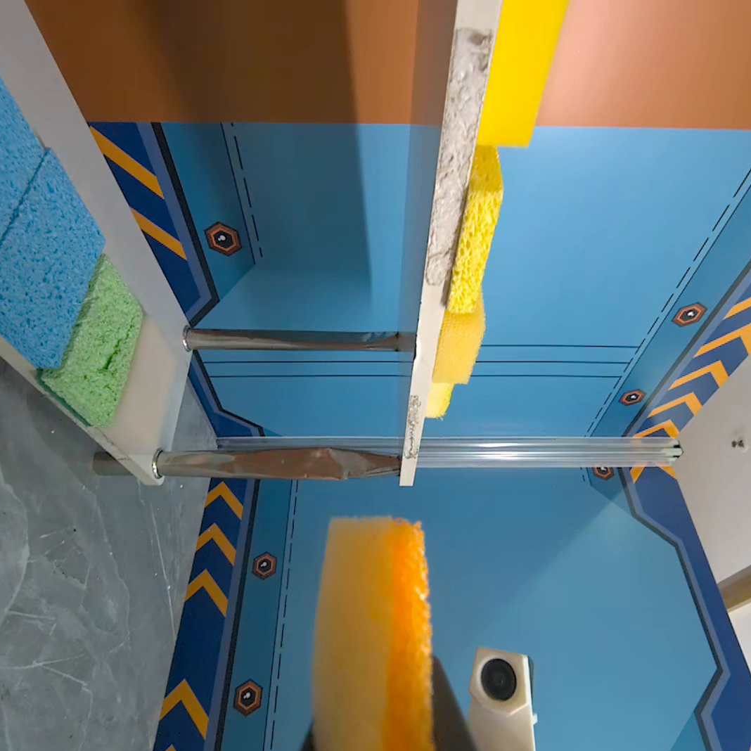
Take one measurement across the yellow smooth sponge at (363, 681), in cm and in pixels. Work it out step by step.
Real size ~ 1.9 cm
Edge pixels: (313, 684), (431, 679)
Apparent size = sqrt((431 - 313)**2 + (684 - 679)**2) = 118 px
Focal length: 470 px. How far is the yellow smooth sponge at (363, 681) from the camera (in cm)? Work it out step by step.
Depth = focal length * real size / apparent size = 470 * 1.9 / 118 = 7.6 cm
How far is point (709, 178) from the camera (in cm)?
55.5
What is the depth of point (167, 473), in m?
0.519
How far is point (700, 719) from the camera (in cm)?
74.4
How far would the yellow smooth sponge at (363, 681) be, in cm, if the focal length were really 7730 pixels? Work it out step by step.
Depth = focal length * real size / apparent size = 7730 * 1.9 / 118 = 124.5 cm
